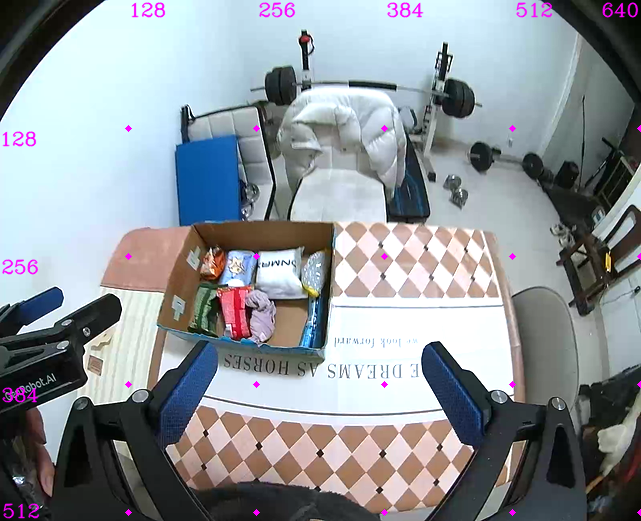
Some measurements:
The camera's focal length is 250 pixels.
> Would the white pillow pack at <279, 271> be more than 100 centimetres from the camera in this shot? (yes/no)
no
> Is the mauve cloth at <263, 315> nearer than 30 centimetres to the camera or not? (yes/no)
no
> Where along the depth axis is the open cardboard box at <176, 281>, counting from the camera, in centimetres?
Roughly 47.4 centimetres from the viewpoint.
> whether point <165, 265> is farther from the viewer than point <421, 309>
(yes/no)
yes
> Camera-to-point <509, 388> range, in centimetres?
Roughly 38.9 centimetres.
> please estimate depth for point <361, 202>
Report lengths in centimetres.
105.5 centimetres or so.
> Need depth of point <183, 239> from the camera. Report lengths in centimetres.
The camera is 64.4 centimetres from point <183, 239>.
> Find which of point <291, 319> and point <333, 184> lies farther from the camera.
It's point <333, 184>.
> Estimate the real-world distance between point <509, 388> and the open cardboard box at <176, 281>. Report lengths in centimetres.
I'd say 78.1 centimetres.
